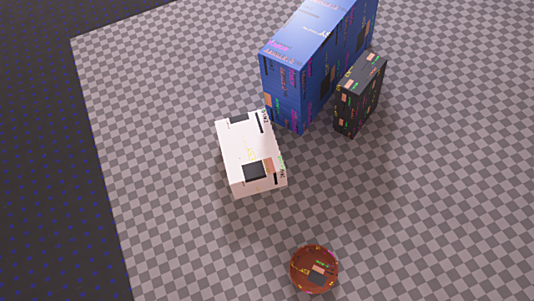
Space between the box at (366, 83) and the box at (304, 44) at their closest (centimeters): 3.0 centimeters
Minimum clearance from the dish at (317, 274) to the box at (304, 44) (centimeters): 15.4 centimeters
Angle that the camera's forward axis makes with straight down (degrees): 32 degrees
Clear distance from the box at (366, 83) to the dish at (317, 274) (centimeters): 15.5 centimeters
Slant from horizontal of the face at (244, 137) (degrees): 0 degrees
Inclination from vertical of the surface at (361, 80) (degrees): 90 degrees
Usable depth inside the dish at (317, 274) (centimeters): 0.8 centimeters
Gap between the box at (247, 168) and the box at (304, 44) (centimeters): 0.9 centimeters
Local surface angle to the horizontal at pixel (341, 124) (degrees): 90 degrees
